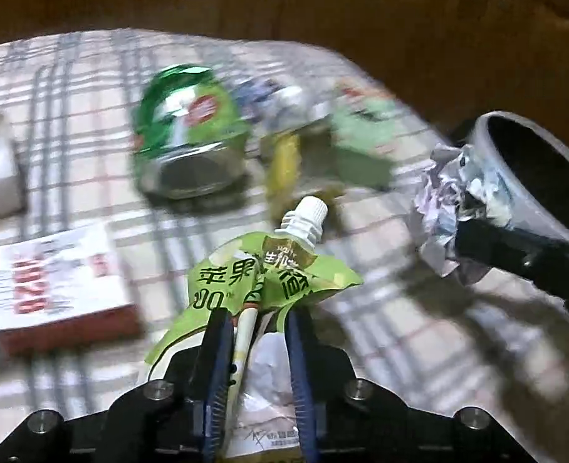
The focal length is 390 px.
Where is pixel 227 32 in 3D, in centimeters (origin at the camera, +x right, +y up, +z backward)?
(-13.5, 48.9, -86.1)

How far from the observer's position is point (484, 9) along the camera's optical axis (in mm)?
552

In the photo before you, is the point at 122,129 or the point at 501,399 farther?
the point at 122,129

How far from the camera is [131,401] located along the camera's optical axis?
0.234ft

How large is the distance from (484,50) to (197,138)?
2.129 feet

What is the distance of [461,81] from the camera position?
2.194ft

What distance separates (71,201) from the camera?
20.4 cm

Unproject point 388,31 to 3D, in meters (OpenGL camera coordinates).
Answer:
(0.213, 0.394, -0.677)

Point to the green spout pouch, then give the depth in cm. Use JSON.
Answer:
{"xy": [269, 275], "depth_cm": 14.9}

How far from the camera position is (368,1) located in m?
0.658

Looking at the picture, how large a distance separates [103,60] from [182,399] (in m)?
0.321

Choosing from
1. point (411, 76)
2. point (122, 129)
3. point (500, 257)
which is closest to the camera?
point (500, 257)

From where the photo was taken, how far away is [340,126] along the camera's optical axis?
26.0cm

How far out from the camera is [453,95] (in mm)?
694

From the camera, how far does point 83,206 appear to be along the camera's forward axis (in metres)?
0.204

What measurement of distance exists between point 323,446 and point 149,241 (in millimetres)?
164

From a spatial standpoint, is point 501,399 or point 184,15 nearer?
point 501,399

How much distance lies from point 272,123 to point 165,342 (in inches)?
6.36
